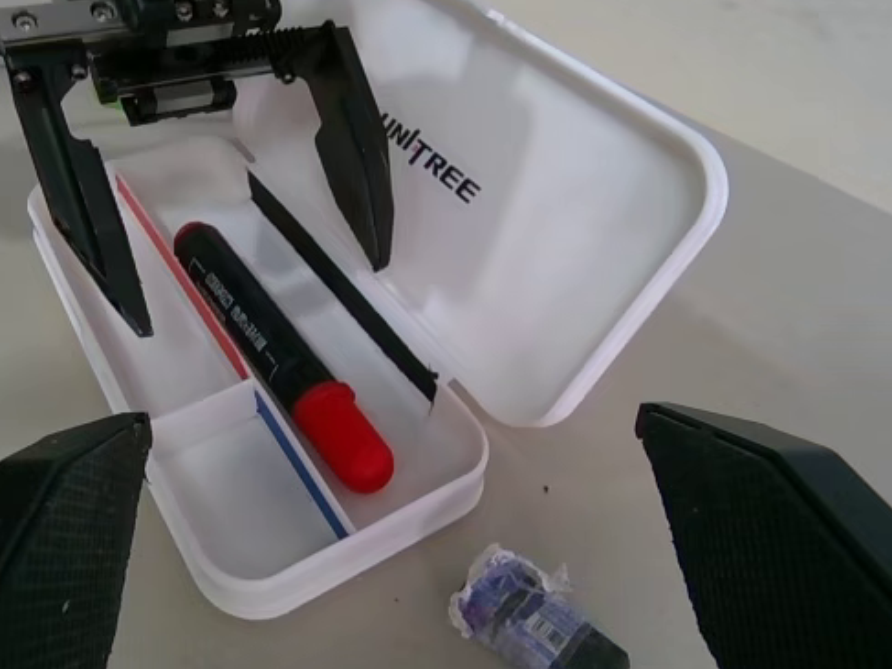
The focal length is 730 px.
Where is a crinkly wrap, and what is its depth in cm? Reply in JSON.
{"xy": [544, 625], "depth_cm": 16.9}
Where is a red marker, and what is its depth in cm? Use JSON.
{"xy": [284, 382], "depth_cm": 22.1}
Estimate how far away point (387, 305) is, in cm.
23.7
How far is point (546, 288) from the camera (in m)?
0.198
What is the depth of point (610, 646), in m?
0.166
